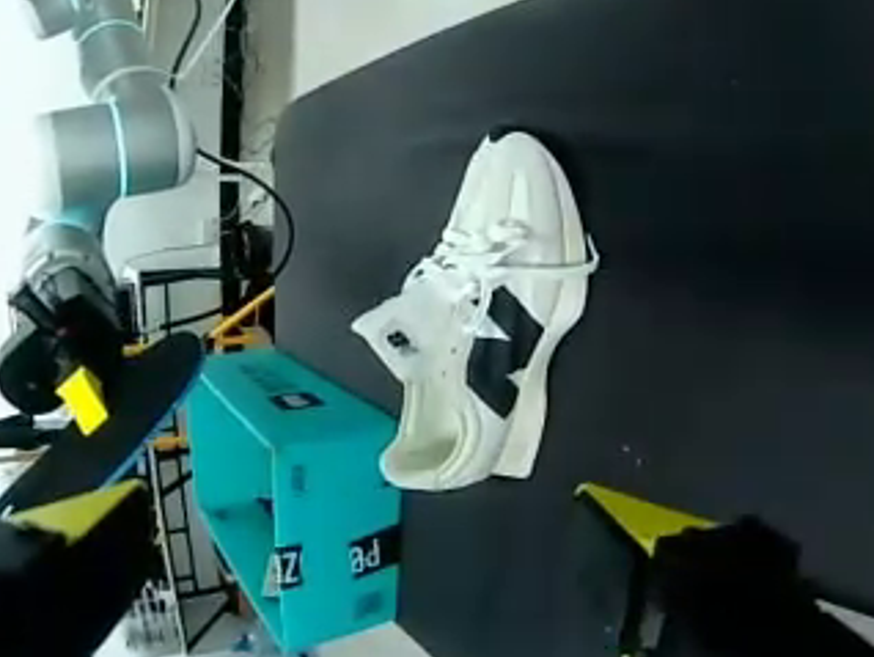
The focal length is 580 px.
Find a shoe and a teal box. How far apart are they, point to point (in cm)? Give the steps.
Shoe: at (471, 331), depth ≈ 39.9 cm
Teal box: at (300, 509), depth ≈ 58.0 cm
Gap in the image plane ≈ 24.5 cm
Depth gap = 58.0 - 39.9 = 18.1 cm
Straight-line distance = √(gap in the image plane² + depth gap²) = √(24.5² + 18.1²) = 30.5 cm
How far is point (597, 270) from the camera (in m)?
0.394
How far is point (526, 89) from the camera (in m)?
0.441
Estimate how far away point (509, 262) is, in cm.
39.1
